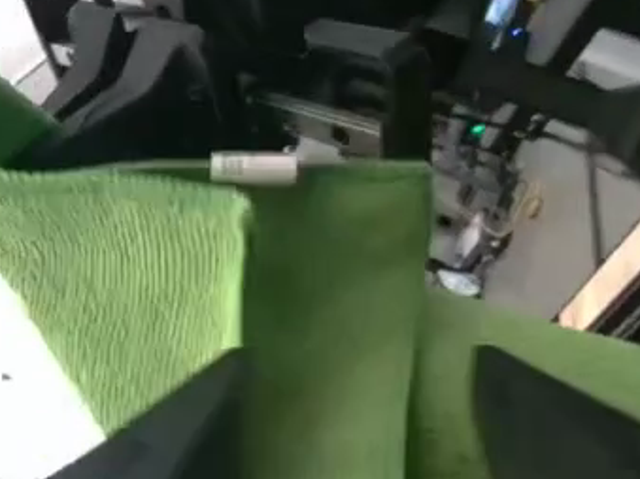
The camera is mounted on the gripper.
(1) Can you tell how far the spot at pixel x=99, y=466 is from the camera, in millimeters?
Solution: Roughly 62 millimeters.
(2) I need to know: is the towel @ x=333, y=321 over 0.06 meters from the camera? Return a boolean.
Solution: true
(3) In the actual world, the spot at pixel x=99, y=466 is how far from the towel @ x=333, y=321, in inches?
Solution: Looks like 2.6 inches.
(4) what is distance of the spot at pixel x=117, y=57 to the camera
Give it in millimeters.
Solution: The depth is 222 millimeters.
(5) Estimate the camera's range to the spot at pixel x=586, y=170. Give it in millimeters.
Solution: It's about 3781 millimeters away.
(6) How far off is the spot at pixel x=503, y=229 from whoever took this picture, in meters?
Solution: It's about 5.208 meters away.
